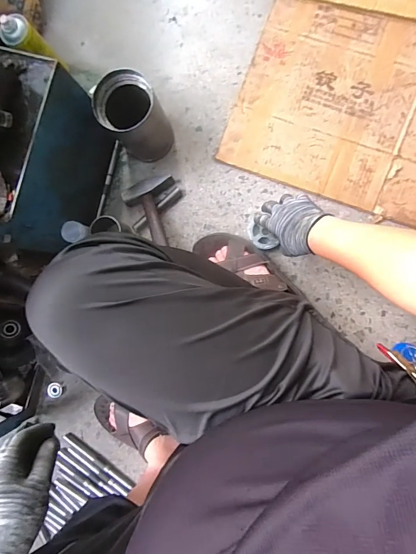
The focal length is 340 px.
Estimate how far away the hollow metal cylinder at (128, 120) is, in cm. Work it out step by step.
Endpoints: (100, 79), (170, 150)
Real span: about 21.4 cm
Span in pixels = sqrt((170 - 100)^2 + (150 - 79)^2) = 100 px
Distance = focal length * real span / span in pixels = 340 * 21.4 / 100 = 72.8 cm
